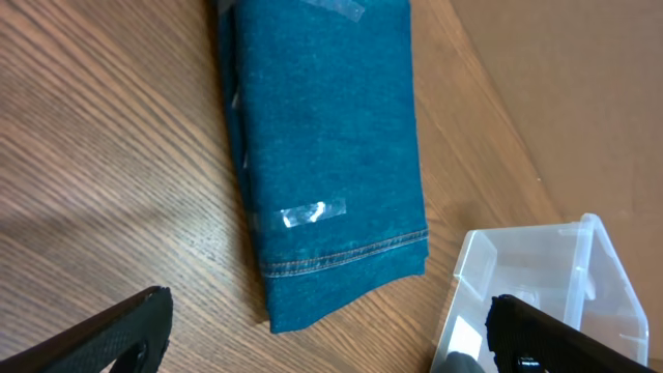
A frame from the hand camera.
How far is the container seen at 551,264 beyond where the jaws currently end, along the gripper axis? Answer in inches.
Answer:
8 inches.
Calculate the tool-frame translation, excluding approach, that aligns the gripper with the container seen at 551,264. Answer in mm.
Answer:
Right: 224 millimetres, then down: 149 millimetres.
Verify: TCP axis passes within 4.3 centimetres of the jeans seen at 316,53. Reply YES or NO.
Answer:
NO.
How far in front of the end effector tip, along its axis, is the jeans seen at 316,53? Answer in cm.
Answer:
18 centimetres.
